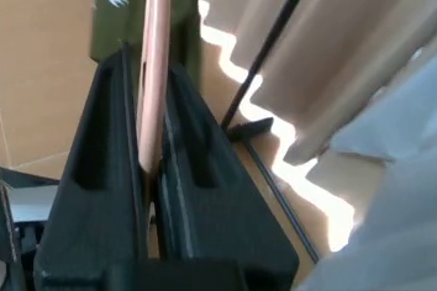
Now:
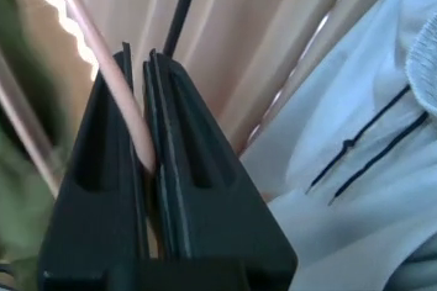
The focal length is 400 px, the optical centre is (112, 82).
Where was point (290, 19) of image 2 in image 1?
out of view
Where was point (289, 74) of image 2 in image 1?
out of view
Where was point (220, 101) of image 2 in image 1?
[341, 59]
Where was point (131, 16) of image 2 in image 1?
out of view
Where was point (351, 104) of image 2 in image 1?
out of view
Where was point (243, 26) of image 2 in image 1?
out of view
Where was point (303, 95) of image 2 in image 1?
out of view
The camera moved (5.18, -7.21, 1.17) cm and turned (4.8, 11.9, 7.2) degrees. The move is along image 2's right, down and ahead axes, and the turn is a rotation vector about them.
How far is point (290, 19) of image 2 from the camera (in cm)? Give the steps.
Match in image 1: out of view, so can't triangulate
Depth by eye ≈ 67.3 cm
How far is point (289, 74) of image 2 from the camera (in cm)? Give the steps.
Match in image 1: out of view, so can't triangulate
Depth by eye ≈ 69.9 cm
